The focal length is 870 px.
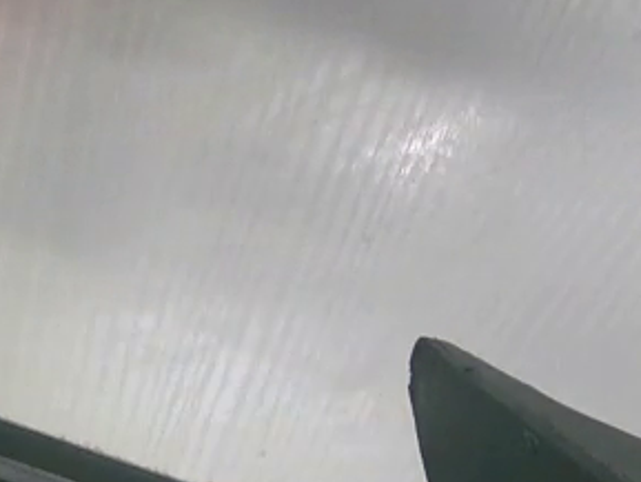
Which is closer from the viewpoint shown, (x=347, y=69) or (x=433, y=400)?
(x=433, y=400)

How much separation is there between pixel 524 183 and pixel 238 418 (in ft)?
0.345

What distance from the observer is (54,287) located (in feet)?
0.767

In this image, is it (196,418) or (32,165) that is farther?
(196,418)

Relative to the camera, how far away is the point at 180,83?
0.664ft

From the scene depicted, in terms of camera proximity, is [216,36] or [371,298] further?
[371,298]

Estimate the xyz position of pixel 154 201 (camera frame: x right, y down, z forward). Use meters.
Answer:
(-0.043, -0.010, 0.219)

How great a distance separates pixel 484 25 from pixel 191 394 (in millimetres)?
129

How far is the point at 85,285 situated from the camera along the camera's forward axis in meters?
0.233

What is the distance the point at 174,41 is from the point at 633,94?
0.101 meters

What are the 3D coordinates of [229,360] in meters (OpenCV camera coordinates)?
(-0.026, 0.034, 0.244)

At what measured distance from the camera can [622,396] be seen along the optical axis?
24.4cm

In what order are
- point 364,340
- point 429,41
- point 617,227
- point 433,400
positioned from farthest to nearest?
point 364,340
point 617,227
point 429,41
point 433,400

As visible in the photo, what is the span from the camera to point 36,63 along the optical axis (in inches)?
7.91

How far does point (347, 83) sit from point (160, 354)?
0.312 feet

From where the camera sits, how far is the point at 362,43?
7.75 inches

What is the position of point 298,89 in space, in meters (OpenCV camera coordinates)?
(-0.006, -0.035, 0.203)

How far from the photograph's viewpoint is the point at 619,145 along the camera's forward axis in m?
0.208

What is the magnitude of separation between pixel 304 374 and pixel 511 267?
2.46 inches

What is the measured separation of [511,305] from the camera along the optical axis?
0.230 metres

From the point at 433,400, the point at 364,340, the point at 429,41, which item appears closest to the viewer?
the point at 433,400

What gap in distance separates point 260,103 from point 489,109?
0.051 meters

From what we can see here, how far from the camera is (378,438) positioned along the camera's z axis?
256 mm
